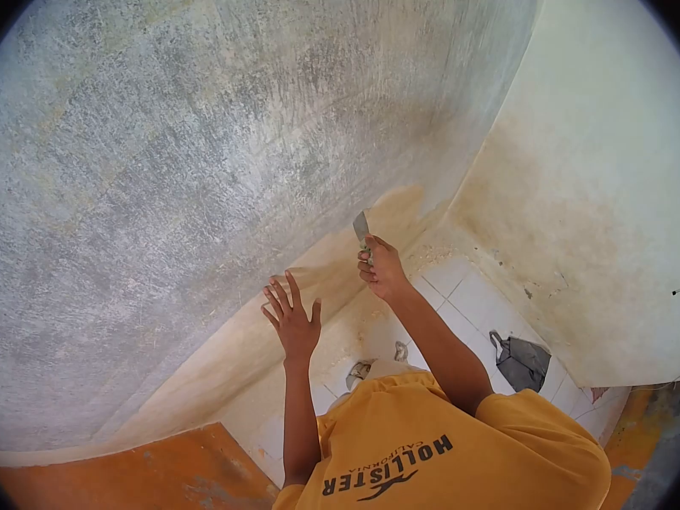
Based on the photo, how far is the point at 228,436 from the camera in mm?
1228

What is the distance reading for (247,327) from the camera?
620 mm

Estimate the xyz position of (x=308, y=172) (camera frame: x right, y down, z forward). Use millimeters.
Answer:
(-43, -114, 347)

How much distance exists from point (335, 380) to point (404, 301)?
122.6cm

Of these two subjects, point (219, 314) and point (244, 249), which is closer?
point (244, 249)

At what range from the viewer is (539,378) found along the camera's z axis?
1.273 meters

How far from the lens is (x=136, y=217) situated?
0.192 m

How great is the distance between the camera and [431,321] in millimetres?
420

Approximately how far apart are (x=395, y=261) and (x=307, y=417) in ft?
1.118

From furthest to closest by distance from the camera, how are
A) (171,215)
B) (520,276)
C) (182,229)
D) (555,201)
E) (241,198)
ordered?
(520,276), (555,201), (241,198), (182,229), (171,215)

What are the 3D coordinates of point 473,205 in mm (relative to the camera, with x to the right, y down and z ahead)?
(758, -285, 1329)

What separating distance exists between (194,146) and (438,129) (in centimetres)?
54.0

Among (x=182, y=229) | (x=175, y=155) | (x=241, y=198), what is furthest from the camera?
(x=241, y=198)

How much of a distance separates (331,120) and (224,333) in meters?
0.491

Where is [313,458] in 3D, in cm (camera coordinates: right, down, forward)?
(-4.9, 38.2, 38.1)

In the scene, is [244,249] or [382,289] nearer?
[244,249]

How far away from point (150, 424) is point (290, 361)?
0.683 meters

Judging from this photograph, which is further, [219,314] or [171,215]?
[219,314]

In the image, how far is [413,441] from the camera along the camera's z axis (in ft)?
0.869

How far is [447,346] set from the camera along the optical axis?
1.322 ft

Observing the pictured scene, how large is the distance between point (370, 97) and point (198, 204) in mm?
256

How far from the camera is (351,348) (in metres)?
1.493

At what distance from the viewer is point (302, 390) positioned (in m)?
0.449
